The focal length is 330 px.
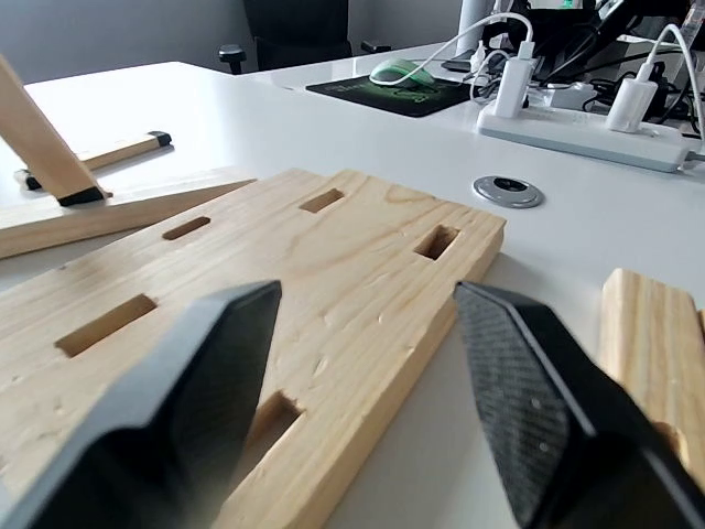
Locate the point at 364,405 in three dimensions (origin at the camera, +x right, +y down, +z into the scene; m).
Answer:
(0.002, 0.043, 0.113)

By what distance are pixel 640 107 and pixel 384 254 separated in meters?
0.365

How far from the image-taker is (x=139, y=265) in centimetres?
16.7

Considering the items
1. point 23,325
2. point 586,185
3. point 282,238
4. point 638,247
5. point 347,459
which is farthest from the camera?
point 586,185

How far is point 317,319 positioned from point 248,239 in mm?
74

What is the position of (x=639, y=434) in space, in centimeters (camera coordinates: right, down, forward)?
(4.1, 2.3, 4.8)

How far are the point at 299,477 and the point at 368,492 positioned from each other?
0.103 ft

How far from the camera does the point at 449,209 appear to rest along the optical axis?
21.8 centimetres

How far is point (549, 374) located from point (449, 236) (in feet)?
0.499

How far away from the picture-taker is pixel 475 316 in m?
0.088

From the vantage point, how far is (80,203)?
0.731 feet

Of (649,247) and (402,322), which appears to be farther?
(649,247)

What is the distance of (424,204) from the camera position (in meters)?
0.223

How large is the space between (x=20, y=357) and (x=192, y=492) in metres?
0.115

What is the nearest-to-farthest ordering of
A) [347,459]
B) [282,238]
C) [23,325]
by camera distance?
[347,459], [23,325], [282,238]

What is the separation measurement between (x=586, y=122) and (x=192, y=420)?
0.485 m

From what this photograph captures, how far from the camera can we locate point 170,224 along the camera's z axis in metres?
0.197

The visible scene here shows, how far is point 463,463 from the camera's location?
0.404 ft

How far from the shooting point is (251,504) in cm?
9.2

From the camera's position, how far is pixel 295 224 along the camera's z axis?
0.201 m

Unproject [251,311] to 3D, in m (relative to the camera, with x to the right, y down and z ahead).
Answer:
(-0.026, 0.008, 0.082)

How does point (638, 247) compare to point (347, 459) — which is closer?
point (347, 459)

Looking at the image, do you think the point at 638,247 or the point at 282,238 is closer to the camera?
the point at 282,238
